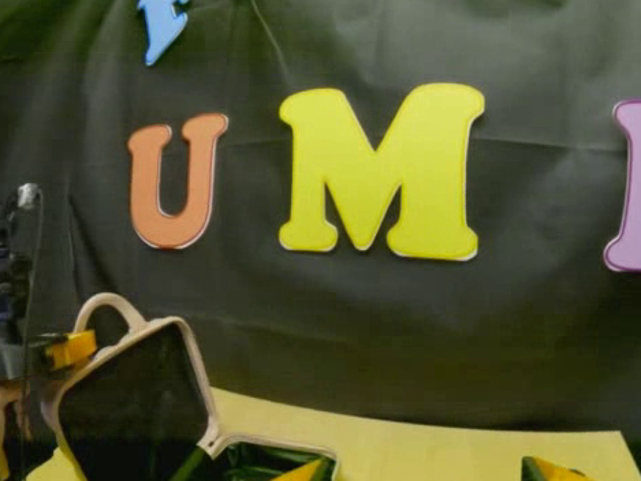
depth reading for the surface at column 488, row 187: 674 mm.
the surface at column 488, row 187 to the surface at column 194, row 104 straight line: 631 mm.
distance between the surface at column 302, row 19 and the surface at column 261, row 230: 470 mm.
viewer distance to the surface at column 194, row 104: 907 mm.
depth order the surface at column 198, row 170 vs the surface at column 302, row 19 - farther: The surface at column 198, row 170.
sensor-to-surface at column 261, row 230 distance: 841 mm.
distance between the surface at column 198, row 170 and the surface at column 208, row 119: 119 mm.
